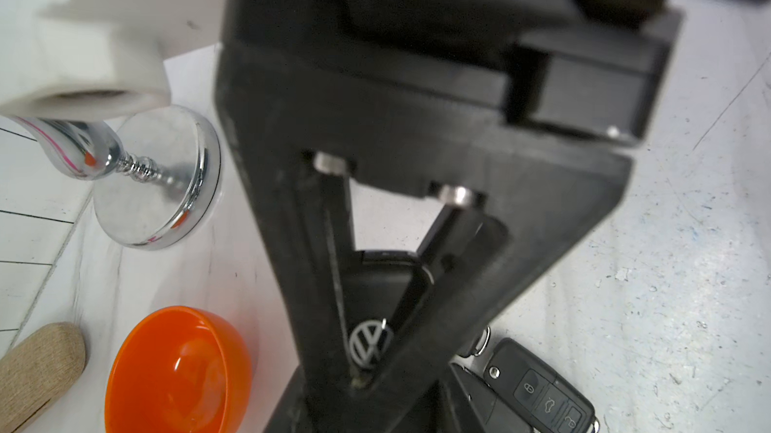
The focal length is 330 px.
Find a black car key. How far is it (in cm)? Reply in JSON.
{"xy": [525, 382], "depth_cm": 20.4}
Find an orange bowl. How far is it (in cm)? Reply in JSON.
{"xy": [178, 388], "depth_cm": 26.5}
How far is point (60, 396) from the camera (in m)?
0.314
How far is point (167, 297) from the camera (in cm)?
30.9
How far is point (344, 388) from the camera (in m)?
0.070
